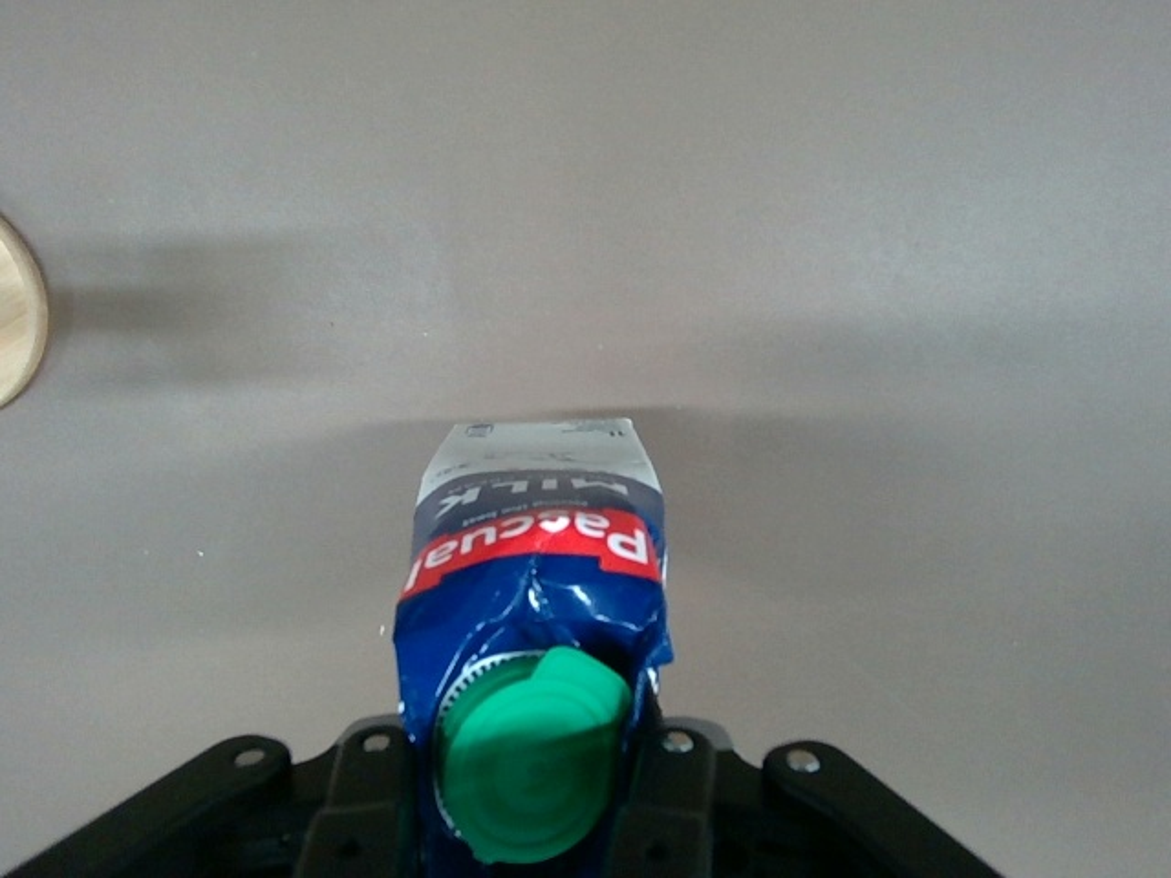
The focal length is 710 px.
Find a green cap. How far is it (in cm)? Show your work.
Location: (531, 739)
Opposite edges: (438, 755), (619, 755)
Size in the image = 619 - 438 = 181 px
Real size ≈ 3.0 cm
Distance from the camera = focal length × real size / size in the image = 710 × 3.0 / 181 = 11.8 cm
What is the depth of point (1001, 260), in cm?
38.2
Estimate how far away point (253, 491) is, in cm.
38.8
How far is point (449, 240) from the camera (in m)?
0.369
